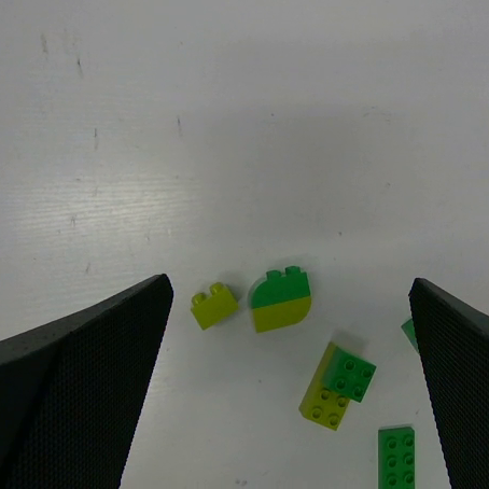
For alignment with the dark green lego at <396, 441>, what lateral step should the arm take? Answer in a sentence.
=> Seen from the wrist camera, the dark green lego at <396, 441> is offset from the fingertips by 8.6 cm to the right.
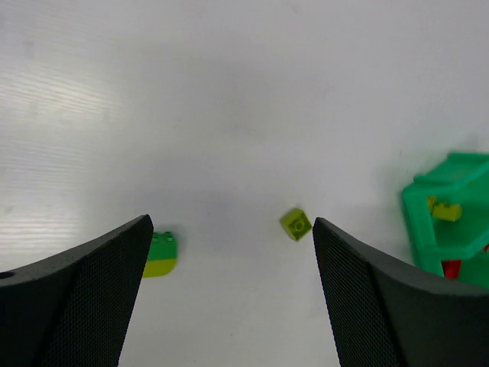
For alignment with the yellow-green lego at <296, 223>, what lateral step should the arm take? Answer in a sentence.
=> Seen from the wrist camera, the yellow-green lego at <296, 223> is offset from the fingertips by 7.5 cm to the right.
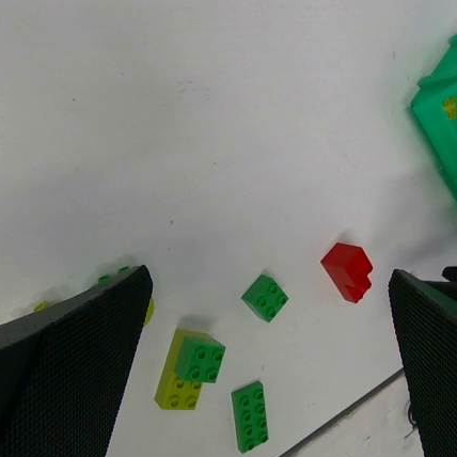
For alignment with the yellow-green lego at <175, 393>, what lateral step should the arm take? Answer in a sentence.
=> Seen from the wrist camera, the yellow-green lego at <175, 393> is offset from the fingertips by 8.6 cm to the left.
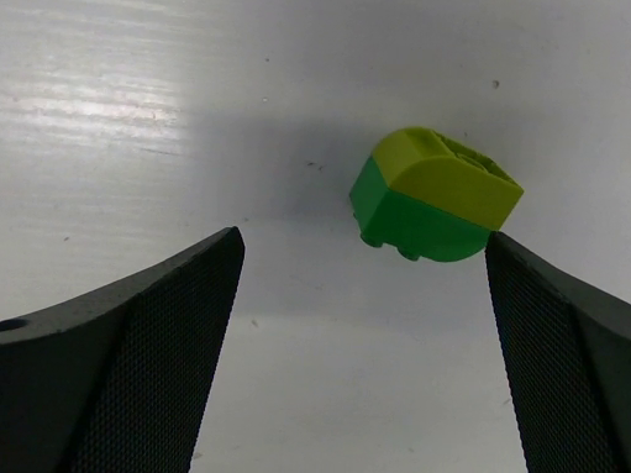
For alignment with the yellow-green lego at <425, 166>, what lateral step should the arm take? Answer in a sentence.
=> Seen from the wrist camera, the yellow-green lego at <425, 166> is offset from the fingertips by 2.0 cm to the right.
